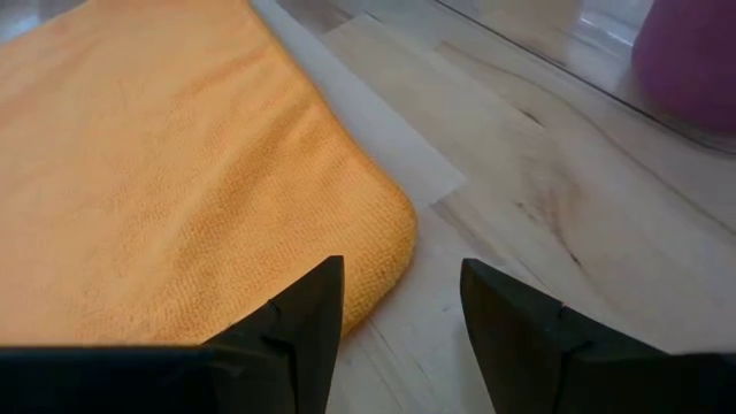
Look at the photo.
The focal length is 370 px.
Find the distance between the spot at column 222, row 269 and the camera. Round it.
Approx. 0.16 m
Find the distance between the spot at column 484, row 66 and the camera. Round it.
Approx. 0.20 m
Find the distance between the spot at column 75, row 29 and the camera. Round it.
Approx. 0.32 m
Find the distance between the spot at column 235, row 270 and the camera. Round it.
Approx. 0.16 m
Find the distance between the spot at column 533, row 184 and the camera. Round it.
Approx. 0.15 m
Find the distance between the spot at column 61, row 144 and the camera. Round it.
Approx. 0.23 m
